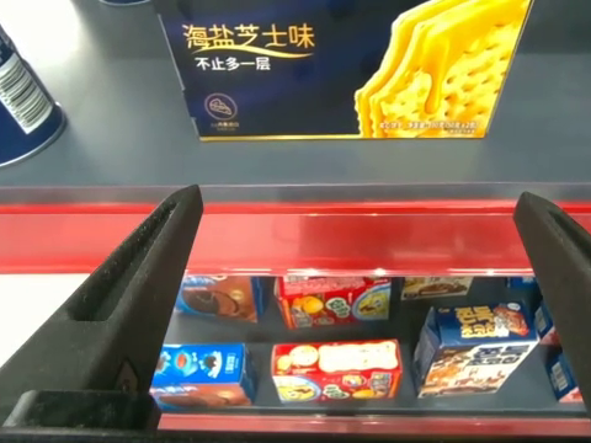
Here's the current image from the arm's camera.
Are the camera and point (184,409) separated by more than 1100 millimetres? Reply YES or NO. NO
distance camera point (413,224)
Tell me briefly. In camera coordinates, point (413,224) has a depth of 201 millimetres.
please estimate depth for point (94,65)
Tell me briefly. In this image, the depth of point (94,65) is roughly 285 millimetres.
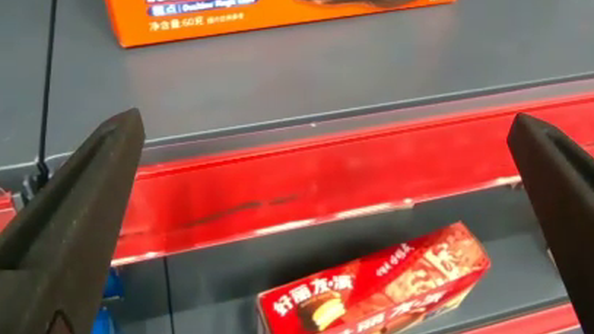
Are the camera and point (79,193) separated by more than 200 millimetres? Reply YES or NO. NO
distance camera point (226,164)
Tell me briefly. In camera coordinates, point (226,164) has a depth of 194 millimetres.
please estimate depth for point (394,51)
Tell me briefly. In this image, the depth of point (394,51) is roughly 233 millimetres.
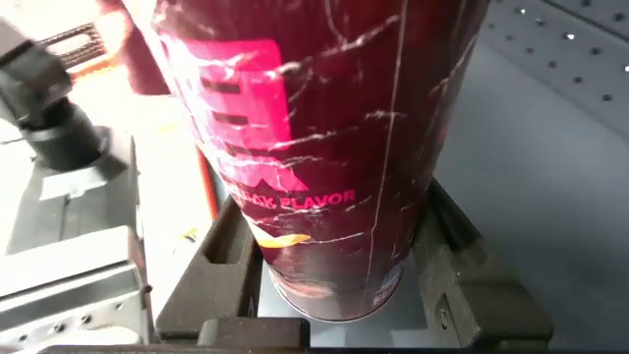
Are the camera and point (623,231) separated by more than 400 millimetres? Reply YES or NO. NO
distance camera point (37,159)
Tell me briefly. In camera coordinates, point (37,159) has a depth of 449 millimetres.
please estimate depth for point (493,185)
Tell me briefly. In this image, the depth of point (493,185) is roughly 228 millimetres.
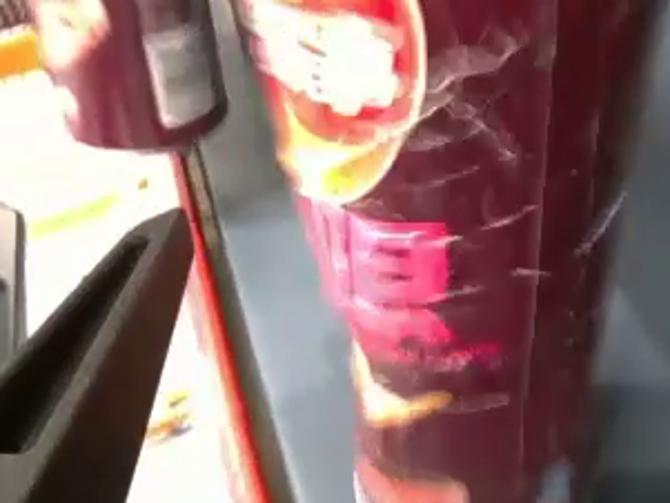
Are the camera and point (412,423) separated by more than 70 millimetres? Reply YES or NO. YES
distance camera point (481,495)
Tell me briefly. In camera coordinates, point (481,495) has a depth of 157 millimetres.
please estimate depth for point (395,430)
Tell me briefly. In this image, the depth of point (395,430) is roughly 148 millimetres.
